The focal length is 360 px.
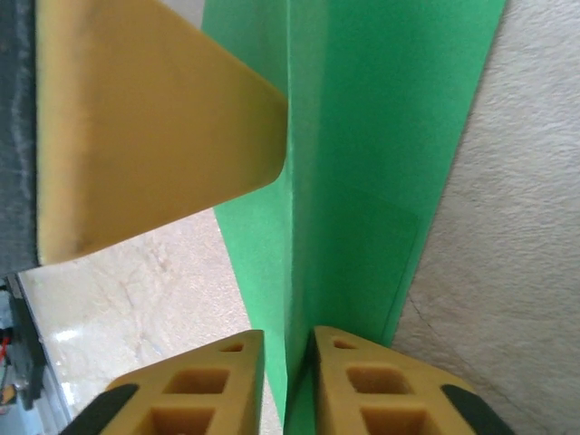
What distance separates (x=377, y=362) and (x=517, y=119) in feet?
0.174

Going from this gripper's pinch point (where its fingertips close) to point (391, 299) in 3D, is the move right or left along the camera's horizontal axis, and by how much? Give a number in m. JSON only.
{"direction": "right", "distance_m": 0.023}

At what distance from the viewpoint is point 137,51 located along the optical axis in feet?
0.133

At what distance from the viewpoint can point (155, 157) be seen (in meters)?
0.046

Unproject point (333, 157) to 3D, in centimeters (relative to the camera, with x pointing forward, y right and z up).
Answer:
(8.5, 1.1, 1.4)

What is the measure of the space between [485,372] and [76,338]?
25.6 centimetres

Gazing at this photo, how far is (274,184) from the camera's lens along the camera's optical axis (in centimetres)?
10.3

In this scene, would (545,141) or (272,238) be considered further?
(272,238)

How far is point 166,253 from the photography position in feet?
0.495

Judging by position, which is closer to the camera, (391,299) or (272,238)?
(391,299)

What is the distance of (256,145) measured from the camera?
6.5 centimetres

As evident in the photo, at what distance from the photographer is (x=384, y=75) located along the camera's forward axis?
2.97 inches

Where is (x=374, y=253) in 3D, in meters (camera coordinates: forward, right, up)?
(0.081, 0.020, -0.009)

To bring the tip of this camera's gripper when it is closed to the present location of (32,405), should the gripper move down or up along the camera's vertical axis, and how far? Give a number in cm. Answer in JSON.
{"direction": "down", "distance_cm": 13.8}

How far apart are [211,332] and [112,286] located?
9.1 centimetres

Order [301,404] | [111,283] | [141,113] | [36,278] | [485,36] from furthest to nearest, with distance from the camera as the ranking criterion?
[36,278] > [111,283] > [301,404] > [485,36] > [141,113]

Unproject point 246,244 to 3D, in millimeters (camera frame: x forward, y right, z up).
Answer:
(114, -13, -9)

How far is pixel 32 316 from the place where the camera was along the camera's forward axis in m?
0.331

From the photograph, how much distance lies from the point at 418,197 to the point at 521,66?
0.029 metres

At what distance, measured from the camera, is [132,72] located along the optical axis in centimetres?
4.1

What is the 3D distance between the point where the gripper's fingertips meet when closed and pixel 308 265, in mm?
22

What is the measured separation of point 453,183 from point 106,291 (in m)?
0.193

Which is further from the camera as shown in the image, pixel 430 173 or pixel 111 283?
pixel 111 283

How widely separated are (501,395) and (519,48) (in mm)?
64

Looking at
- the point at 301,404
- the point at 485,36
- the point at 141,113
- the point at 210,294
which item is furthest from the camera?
the point at 210,294

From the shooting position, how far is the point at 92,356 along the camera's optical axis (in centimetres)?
22.2

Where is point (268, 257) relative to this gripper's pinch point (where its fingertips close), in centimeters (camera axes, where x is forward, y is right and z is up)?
(1.3, -0.6, 2.1)
